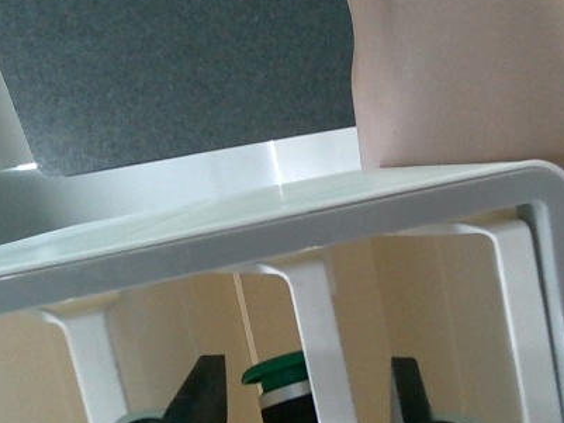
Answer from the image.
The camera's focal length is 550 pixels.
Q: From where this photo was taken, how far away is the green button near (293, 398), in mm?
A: The green button near (293, 398) sits about 220 mm away.
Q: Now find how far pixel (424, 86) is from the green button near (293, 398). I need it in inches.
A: It's about 7.8 in.
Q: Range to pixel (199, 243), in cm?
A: I'd estimate 15.4 cm.
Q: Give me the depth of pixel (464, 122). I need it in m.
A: Close to 0.263 m.
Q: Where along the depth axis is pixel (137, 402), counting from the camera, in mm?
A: 173 mm from the camera.
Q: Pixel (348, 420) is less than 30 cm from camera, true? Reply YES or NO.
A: YES.
